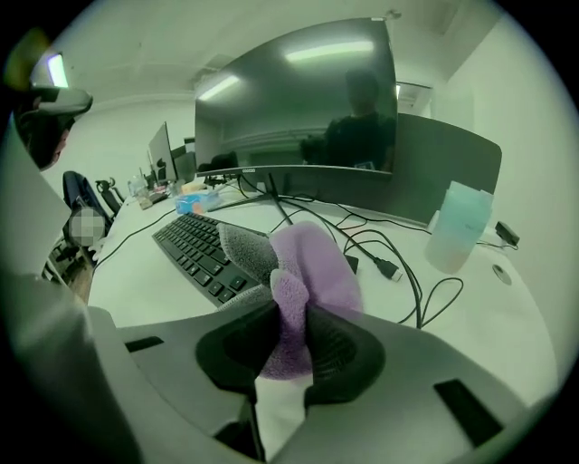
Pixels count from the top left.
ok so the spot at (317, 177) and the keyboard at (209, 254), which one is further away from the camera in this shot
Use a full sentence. Given the spot at (317, 177) and the keyboard at (209, 254), the farther one from the lens is the spot at (317, 177).
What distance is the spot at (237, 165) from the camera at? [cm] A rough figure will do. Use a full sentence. The estimated depth of the spot at (237, 165) from the camera is 34 cm.
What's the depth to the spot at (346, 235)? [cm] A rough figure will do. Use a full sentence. The estimated depth of the spot at (346, 235) from the camera is 27 cm.
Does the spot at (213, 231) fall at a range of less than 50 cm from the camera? yes
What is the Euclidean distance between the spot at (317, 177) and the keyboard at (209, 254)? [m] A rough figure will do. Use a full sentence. The segment joining the spot at (317, 177) and the keyboard at (209, 254) has a length of 0.34 m.
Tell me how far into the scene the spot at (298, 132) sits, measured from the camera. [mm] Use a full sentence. In camera coordinates, the spot at (298, 132) has a depth of 235 mm.
